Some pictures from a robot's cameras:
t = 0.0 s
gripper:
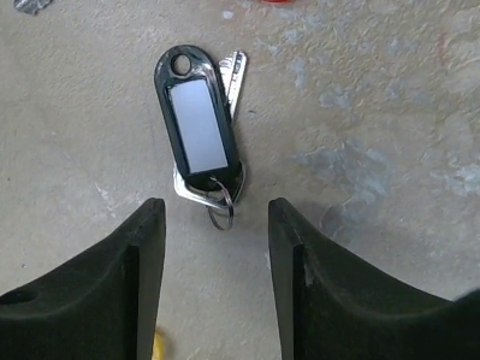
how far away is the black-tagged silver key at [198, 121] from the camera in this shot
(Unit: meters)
0.154m
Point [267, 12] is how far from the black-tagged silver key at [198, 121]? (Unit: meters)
0.041m
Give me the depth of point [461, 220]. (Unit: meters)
0.150m
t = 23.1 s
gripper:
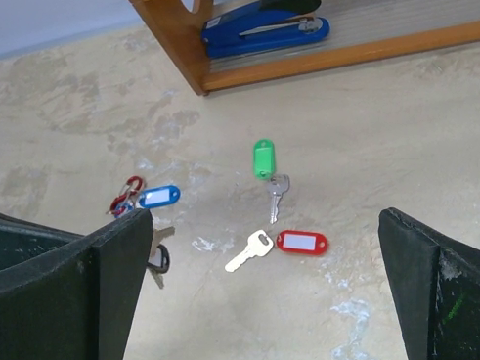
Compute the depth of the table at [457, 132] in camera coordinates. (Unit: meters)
0.359m
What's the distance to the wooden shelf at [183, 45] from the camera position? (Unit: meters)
0.420m
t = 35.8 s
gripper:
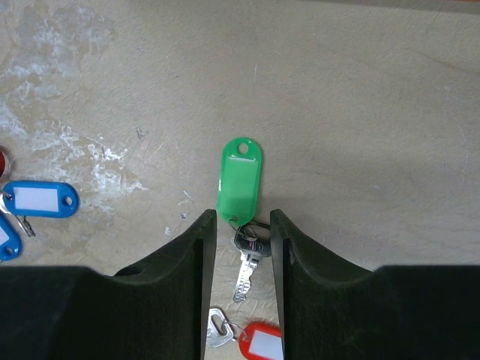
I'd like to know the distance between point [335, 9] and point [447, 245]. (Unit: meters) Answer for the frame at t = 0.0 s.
0.082m
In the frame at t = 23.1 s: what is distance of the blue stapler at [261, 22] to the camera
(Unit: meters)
0.439m
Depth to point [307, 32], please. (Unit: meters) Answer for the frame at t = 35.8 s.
0.150m
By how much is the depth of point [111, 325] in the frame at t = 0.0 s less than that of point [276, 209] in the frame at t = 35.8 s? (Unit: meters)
0.079m
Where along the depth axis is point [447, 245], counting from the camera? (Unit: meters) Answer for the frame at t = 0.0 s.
0.153m
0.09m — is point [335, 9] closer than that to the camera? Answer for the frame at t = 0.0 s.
no
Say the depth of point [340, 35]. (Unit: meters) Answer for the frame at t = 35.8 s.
0.148m
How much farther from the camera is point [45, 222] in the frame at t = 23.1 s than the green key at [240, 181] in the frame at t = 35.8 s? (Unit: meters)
0.317m
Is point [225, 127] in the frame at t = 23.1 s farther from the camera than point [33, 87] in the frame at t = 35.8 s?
yes
